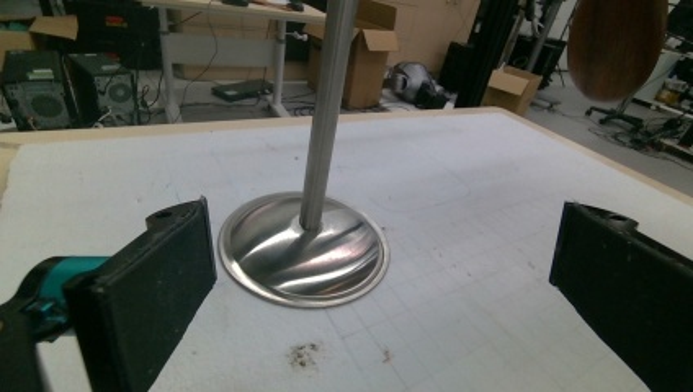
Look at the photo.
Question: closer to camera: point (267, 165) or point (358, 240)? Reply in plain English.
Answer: In this photo, of point (267, 165) and point (358, 240), the one closer to the camera is point (358, 240).

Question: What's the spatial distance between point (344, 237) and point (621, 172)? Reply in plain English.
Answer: The vector from point (344, 237) to point (621, 172) has a length of 21.5 inches.

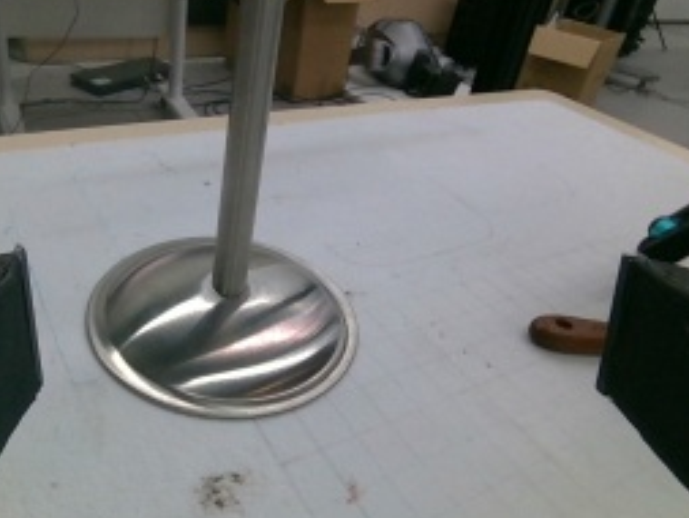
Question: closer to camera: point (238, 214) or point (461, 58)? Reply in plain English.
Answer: In this photo, of point (238, 214) and point (461, 58), the one closer to the camera is point (238, 214).

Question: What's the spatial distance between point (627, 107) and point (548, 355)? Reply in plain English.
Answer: The vector from point (627, 107) to point (548, 355) has a length of 130.4 inches.

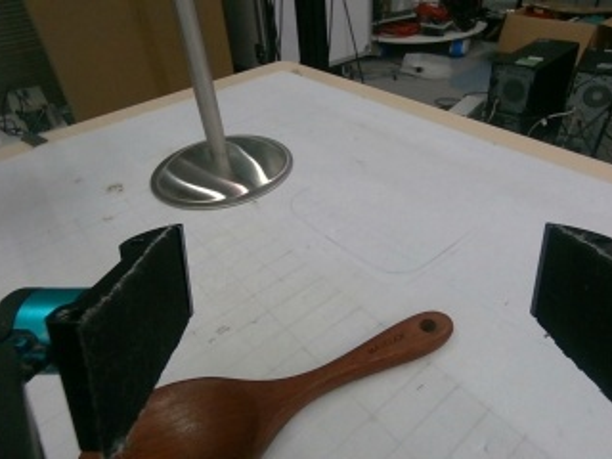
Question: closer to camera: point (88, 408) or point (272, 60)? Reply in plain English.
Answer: In this photo, of point (88, 408) and point (272, 60), the one closer to the camera is point (88, 408).

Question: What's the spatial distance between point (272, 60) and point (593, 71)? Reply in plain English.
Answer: The vector from point (272, 60) to point (593, 71) has a length of 43.8 inches.

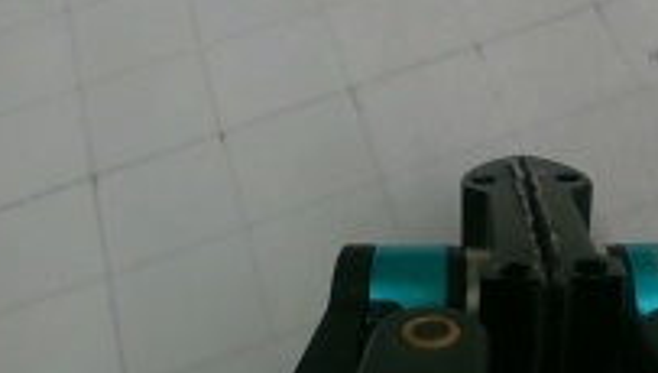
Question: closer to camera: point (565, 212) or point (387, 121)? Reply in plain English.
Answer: In this photo, of point (565, 212) and point (387, 121), the one closer to the camera is point (565, 212).

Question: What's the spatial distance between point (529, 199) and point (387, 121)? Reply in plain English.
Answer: The vector from point (529, 199) to point (387, 121) has a length of 1.7 inches.

